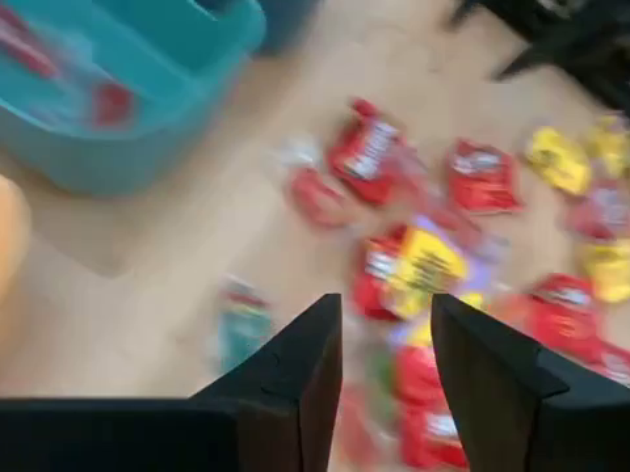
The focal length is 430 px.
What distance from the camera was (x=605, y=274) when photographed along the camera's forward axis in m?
0.367

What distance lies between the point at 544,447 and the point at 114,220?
0.789 feet

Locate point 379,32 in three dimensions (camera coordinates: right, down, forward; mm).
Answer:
(64, -201, 415)

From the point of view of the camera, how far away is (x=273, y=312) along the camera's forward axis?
254 mm

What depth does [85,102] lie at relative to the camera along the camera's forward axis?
0.871ft

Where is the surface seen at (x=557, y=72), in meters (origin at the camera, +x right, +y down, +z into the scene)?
(0.309, -0.209, 0.518)

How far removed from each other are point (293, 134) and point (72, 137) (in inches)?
6.63

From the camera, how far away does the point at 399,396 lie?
0.805ft

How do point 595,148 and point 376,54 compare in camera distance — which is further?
point 595,148

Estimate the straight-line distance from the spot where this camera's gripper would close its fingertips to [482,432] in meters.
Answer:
0.039

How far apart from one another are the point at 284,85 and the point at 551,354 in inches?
12.14

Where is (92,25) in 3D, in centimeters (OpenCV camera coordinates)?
(-14.5, -13.8, 29.0)

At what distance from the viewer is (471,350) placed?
0.078 m

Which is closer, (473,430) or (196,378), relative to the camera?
(473,430)

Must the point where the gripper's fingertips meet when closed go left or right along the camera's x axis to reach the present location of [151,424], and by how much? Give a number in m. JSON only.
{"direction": "left", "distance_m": 0.032}

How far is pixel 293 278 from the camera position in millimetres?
269

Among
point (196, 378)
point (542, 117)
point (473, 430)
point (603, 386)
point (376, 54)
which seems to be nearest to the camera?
point (603, 386)

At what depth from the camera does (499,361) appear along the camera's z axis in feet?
0.221

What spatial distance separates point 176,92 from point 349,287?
0.173 m

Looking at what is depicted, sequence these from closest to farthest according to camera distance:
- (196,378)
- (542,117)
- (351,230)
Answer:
(196,378), (351,230), (542,117)

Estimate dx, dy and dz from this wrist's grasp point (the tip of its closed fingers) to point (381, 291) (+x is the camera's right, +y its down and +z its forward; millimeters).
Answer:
(25, 16, 164)

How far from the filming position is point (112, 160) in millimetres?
202

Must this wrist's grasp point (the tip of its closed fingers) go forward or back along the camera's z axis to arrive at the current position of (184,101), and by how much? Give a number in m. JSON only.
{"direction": "forward", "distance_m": 0.093}

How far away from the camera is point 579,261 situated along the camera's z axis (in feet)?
1.245

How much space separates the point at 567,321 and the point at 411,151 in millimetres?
187

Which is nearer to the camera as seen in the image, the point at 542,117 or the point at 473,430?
the point at 473,430

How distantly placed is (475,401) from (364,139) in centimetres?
26.7
